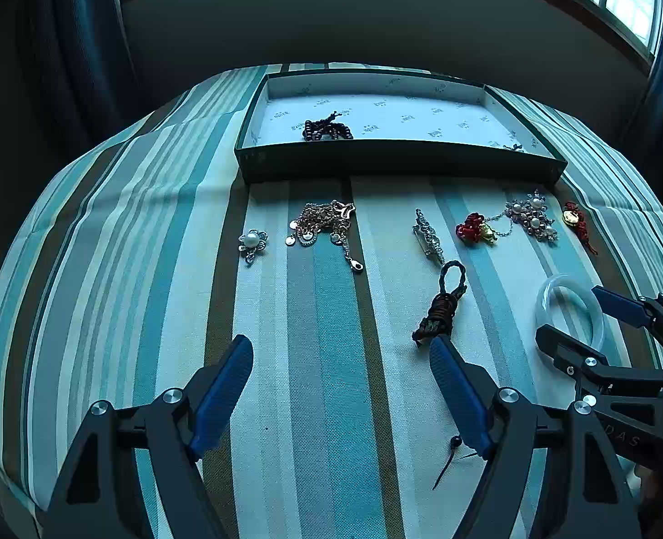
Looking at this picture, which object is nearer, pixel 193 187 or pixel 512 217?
pixel 512 217

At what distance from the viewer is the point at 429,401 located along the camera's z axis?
0.129m

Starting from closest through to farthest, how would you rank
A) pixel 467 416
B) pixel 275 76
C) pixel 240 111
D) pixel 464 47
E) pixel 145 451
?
pixel 467 416, pixel 145 451, pixel 275 76, pixel 240 111, pixel 464 47

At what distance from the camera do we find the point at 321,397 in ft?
0.438

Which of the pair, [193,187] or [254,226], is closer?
[254,226]

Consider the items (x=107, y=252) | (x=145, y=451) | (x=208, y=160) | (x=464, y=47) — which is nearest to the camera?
(x=145, y=451)

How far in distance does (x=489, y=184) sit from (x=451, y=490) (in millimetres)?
248

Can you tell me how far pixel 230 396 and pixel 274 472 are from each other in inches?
2.36

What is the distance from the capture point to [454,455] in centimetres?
11.1

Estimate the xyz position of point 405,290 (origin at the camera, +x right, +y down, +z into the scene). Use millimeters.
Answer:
(46, 13, 167)

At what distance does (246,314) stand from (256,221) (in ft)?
0.244

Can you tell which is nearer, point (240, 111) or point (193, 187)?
point (193, 187)

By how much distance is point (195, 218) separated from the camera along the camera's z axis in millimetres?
206

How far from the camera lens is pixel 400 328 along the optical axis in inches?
6.04

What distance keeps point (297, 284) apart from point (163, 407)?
115mm

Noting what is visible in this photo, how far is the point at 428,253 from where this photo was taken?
0.180 meters

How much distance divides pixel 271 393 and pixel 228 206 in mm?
148

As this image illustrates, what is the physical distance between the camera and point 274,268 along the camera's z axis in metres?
0.178

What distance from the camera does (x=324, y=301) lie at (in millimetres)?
164

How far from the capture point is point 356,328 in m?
0.155

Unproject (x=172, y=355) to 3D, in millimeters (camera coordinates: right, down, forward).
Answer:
(-97, 51, 144)

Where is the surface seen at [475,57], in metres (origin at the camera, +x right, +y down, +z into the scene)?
(0.433, -0.653, 0.587)

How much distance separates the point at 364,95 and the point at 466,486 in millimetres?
420
